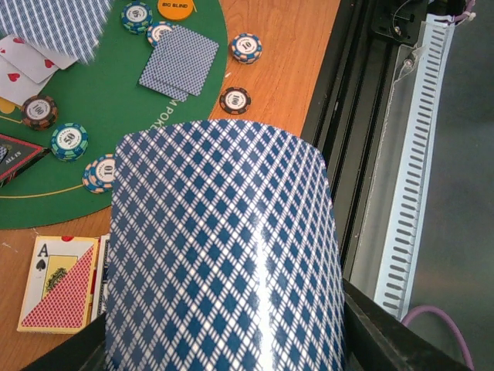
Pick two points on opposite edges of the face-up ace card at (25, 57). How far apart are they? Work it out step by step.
True size ≈ 3.3 cm
Edges: (18, 68), (33, 48)
Size in the image = sqrt((33 - 18)^2 + (68 - 48)^2) = 25 px
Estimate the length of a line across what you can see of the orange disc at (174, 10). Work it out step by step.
True size ≈ 4.7 cm
Edges: (158, 10), (192, 10)
Size in the image = 192 - 158 = 34 px
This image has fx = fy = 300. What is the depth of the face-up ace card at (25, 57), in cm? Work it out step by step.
Distance = focal length * true size / size in the image = 300 * 3.3 / 25 = 39.6 cm
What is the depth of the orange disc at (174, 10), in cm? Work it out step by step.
Distance = focal length * true size / size in the image = 300 * 4.7 / 34 = 41.5 cm
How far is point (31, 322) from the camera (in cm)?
29.0
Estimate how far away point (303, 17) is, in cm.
43.8
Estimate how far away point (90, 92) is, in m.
0.379
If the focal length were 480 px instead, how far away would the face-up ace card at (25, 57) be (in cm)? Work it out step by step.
Distance = focal length * true size / size in the image = 480 * 3.3 / 25 = 63.4 cm
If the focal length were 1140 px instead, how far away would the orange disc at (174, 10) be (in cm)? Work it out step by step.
Distance = focal length * true size / size in the image = 1140 * 4.7 / 34 = 157.6 cm
